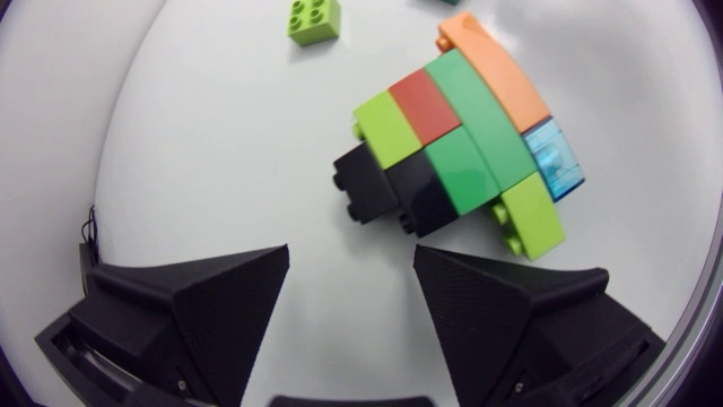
What's the minimum gripper opening that fits around the lime green brick at column 382, row 128 (mm)? Number only.
19
Distance, the lime green brick at column 382, row 128 to the orange brick at column 463, row 34 (mm)? Number only.
59
